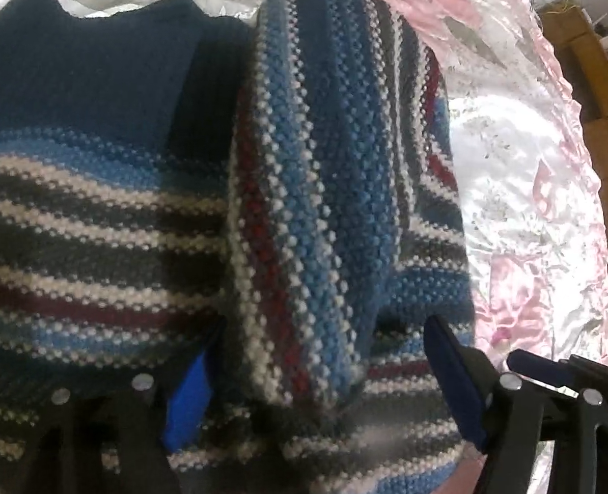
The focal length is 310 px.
sweater (x, y) ... column 72, row 223
